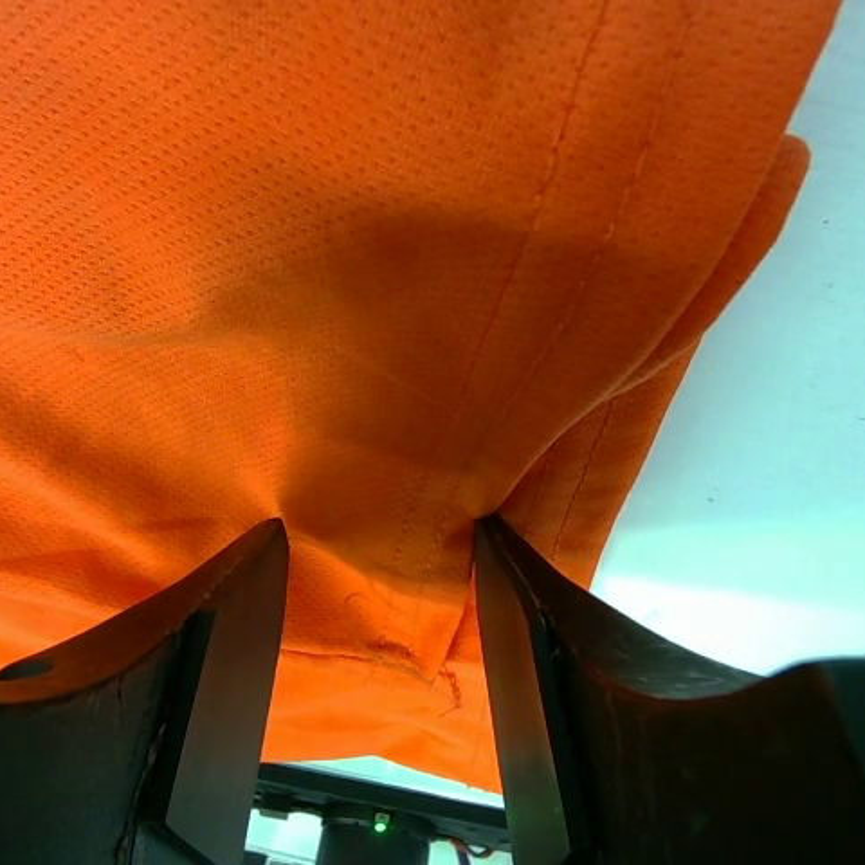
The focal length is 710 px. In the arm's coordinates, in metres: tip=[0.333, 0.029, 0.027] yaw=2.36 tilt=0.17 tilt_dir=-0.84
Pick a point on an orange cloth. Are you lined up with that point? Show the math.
Orange cloth: at (188, 271)
Going straight down, the gripper lands at: (382, 529)
Error right in the image ≈ -0.024 m
Error up in the image ≈ 0.066 m
Image right, in the arm's axes = (cos(yaw), sin(yaw)) = (cos(2.36), sin(2.36)) = (-0.710, 0.704)
Image up, in the arm's axes = (-sin(yaw), cos(yaw)) = (-0.704, -0.710)
Move = error right · image right + error up · image up = -0.024 · (-0.710, 0.704) + 0.066 · (-0.704, -0.710) = (-0.029, -0.064) m
Goal = tip + move = (0.333, 0.029) + (-0.029, -0.064) = (0.304, -0.035) m
Length of the move = √((-0.029)² + (-0.064)²) = 0.070 m
Lined up (within 0.02 m)? 0.070 ≥ 0.02, so no
